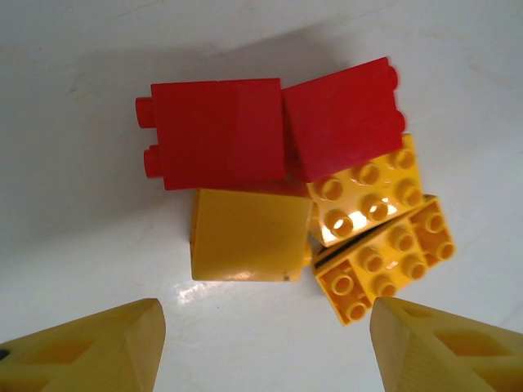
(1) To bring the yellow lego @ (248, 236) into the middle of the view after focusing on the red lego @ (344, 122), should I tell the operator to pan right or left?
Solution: left
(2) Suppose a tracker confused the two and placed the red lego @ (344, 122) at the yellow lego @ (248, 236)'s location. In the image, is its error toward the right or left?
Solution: left
